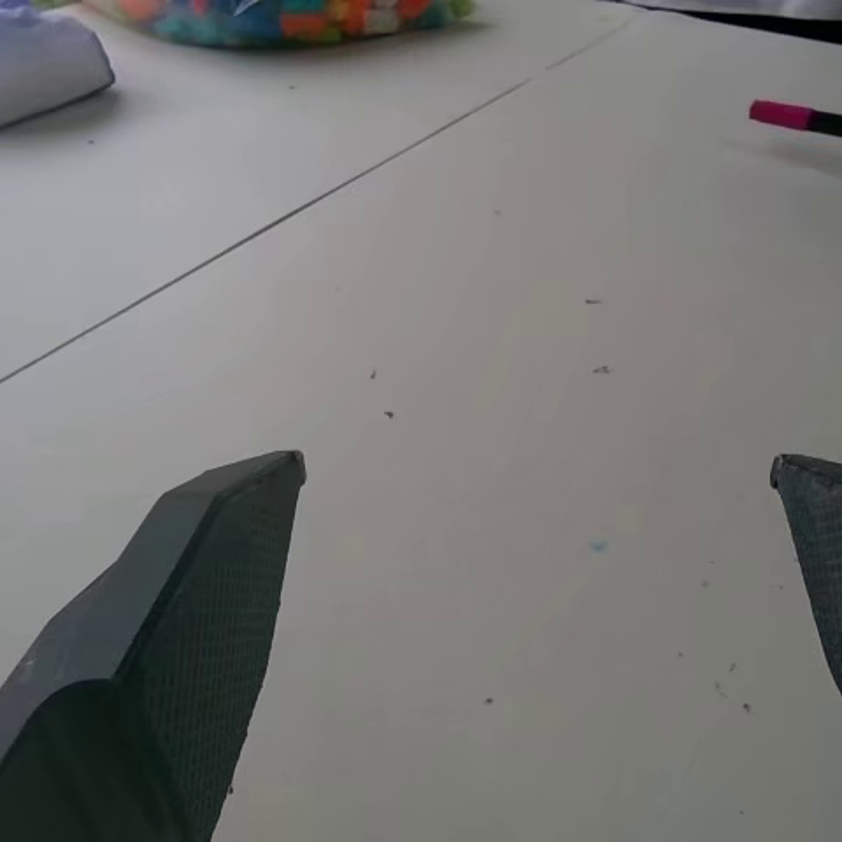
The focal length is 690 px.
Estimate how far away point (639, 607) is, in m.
0.170
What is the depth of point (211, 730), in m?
0.070
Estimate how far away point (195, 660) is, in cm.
6.7
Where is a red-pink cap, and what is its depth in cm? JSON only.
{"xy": [769, 113], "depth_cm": 36.7}
